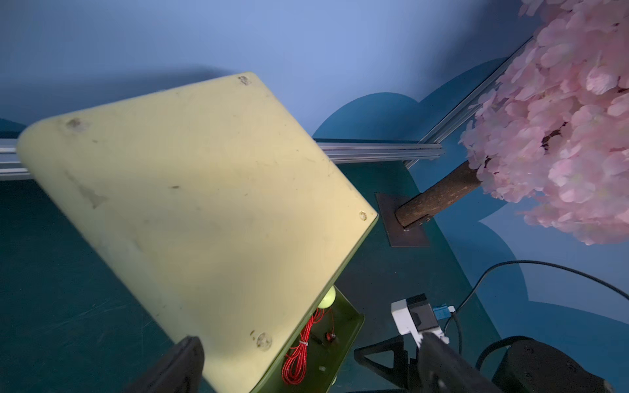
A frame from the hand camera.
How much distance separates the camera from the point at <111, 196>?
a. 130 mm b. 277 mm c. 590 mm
a
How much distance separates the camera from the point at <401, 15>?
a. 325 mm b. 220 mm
a
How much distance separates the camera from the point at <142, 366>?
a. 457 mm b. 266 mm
b
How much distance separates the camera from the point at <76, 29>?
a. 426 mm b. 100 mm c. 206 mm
c
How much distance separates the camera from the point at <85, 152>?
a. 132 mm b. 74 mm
a
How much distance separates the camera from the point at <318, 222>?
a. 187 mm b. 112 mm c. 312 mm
a
